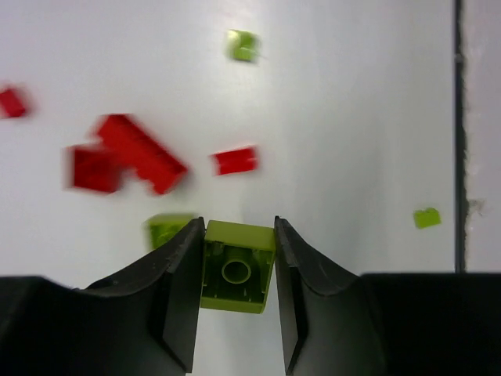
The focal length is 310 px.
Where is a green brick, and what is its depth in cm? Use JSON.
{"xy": [239, 251], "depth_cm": 13.8}
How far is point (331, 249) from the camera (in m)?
0.238
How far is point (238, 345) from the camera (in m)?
0.266
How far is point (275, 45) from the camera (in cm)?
21.0
